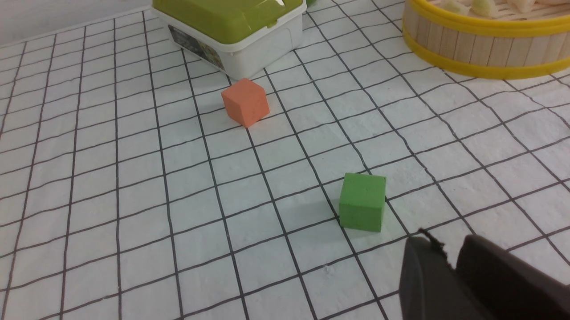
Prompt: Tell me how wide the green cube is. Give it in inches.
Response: about 1.4 inches

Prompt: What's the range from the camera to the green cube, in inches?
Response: about 12.9 inches

